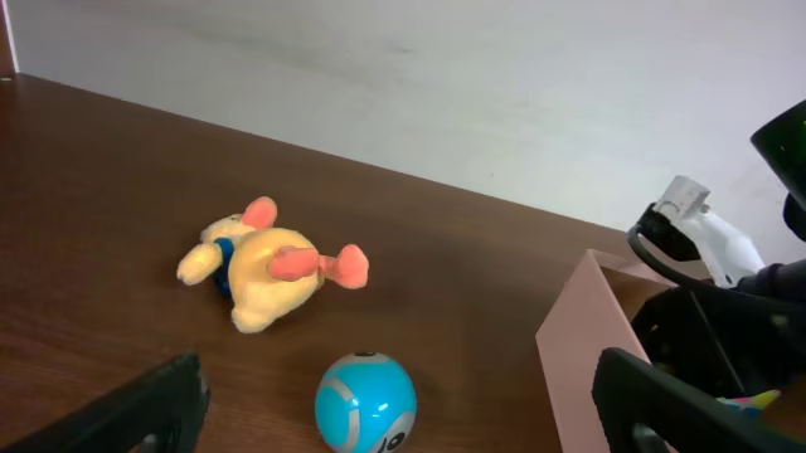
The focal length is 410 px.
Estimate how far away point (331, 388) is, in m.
0.221
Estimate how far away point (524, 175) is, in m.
0.614
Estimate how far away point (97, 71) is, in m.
0.558
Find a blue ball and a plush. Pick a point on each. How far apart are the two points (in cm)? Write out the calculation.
Blue ball: pixel (365, 394), depth ≈ 21.6 cm
Plush: pixel (265, 263), depth ≈ 27.7 cm
Gap across the image ≈ 9.8 cm
Depth gap = 27.7 - 21.6 = 6.1 cm
Distance = √(gap across the image² + depth gap²) = √(9.8² + 6.1²) = 11.5 cm
